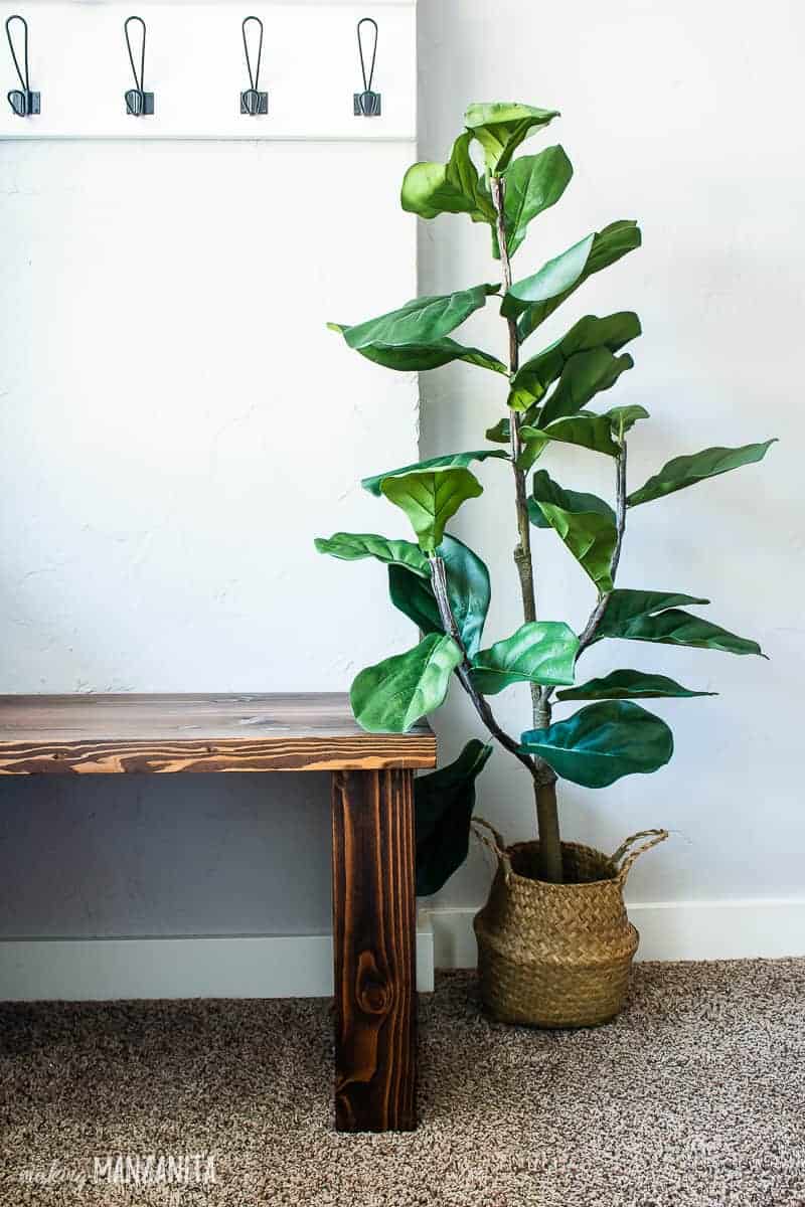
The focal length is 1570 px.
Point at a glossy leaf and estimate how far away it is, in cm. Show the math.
Pixel: (418, 320)
Opposite edges: (346, 342), (498, 288)
Span in pixels = √((498 - 346)² + (342 - 288)²) = 161 px
Real span ≈ 19.9 cm
Depth = focal length × real span / span in pixels = 1570 × 19.9 / 161 = 194.1 cm
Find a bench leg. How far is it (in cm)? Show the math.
Pixel: (373, 952)
Opposite edges: (373, 773), (376, 1129)
Span in pixels = √((376 - 373)² + (1129 - 773)²) = 356 px
Real span ≈ 43.0 cm
Depth = focal length × real span / span in pixels = 1570 × 43.0 / 356 = 189.6 cm
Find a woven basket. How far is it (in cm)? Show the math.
Pixel: (555, 933)
Opposite edges: (538, 1025), (573, 844)
Span in pixels = √((573 - 538)² + (1025 - 844)²) = 184 px
Real span ≈ 24.9 cm
Depth = focal length × real span / span in pixels = 1570 × 24.9 / 184 = 212.5 cm
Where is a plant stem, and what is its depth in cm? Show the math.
Pixel: (524, 567)
Opposite edges: (495, 176), (552, 881)
Span in pixels = √((552 - 495)² + (881 - 176)²) = 707 px
Real span ≈ 95.9 cm
Depth = focal length × real span / span in pixels = 1570 × 95.9 / 707 = 213.0 cm
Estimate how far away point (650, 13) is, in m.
2.307
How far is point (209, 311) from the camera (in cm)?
222.4
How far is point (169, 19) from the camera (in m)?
2.181
